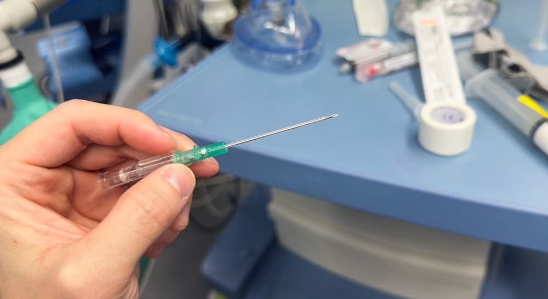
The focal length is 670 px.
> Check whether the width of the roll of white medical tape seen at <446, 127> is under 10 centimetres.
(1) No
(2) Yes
(2) Yes
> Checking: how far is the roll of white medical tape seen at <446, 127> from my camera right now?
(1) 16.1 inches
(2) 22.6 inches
(2) 22.6 inches
